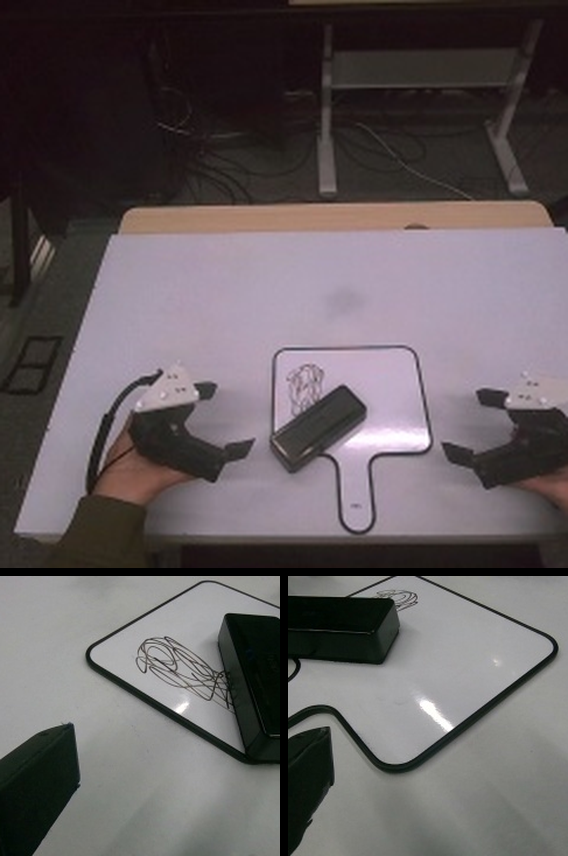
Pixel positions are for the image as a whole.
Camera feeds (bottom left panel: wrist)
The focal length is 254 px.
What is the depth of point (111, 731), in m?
0.161
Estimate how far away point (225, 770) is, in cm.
15.3
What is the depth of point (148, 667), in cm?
19.9
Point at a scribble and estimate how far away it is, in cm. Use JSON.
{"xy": [182, 666], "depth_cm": 20.5}
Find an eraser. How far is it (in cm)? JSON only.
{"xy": [272, 686], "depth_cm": 15.6}
